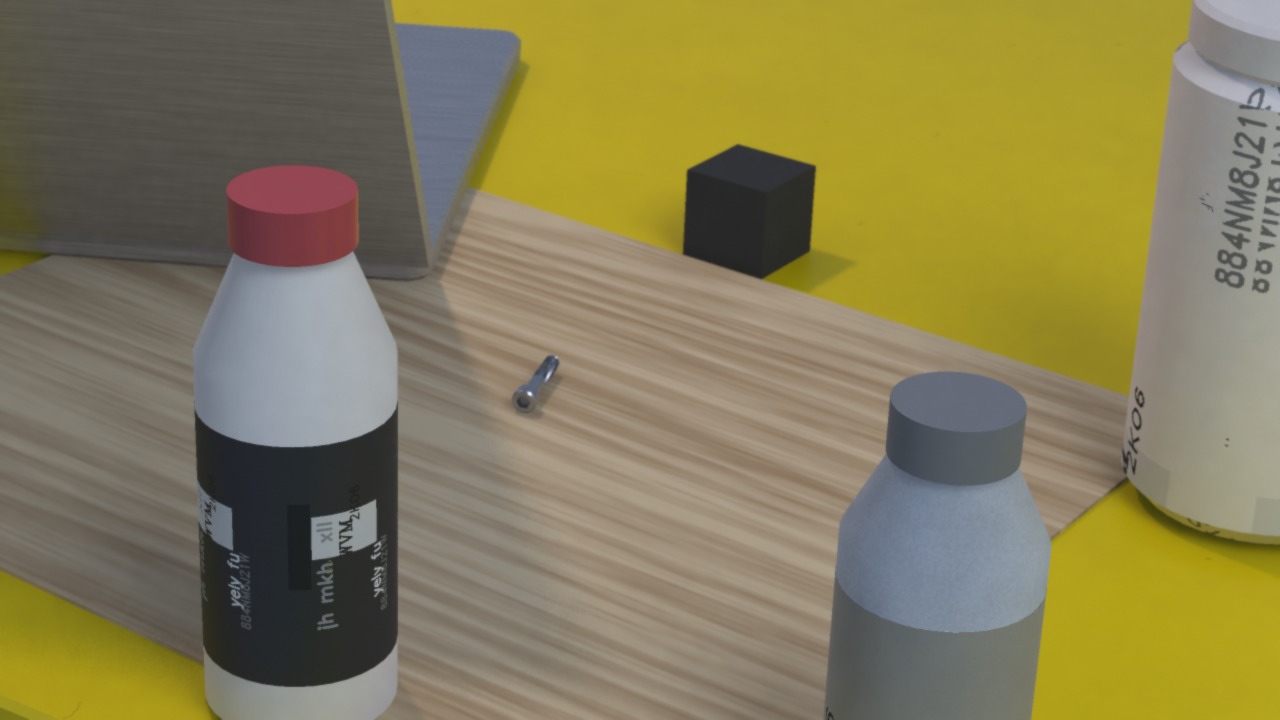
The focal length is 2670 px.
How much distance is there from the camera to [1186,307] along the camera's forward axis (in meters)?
0.74

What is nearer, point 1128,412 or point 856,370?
point 1128,412

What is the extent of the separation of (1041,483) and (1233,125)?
0.13 metres

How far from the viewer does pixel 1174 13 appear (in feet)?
3.96

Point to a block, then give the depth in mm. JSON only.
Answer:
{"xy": [749, 210], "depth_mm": 910}

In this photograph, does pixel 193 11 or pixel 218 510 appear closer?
pixel 218 510

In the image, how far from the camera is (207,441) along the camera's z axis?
2.056 feet

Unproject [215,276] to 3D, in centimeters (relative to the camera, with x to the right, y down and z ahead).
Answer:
(-14.3, -2.8, 89.9)

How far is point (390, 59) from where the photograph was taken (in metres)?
0.80

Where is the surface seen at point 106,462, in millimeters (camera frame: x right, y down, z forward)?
(-155, 30, 776)

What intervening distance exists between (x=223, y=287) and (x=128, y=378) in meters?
0.22

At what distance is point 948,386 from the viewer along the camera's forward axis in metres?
0.59

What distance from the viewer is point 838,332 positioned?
0.88m

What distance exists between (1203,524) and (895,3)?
19.44 inches

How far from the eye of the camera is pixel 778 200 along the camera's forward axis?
0.91m

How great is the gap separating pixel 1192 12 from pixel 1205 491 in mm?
134

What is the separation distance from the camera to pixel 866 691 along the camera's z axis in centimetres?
59.9

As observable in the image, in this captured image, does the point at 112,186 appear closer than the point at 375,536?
No
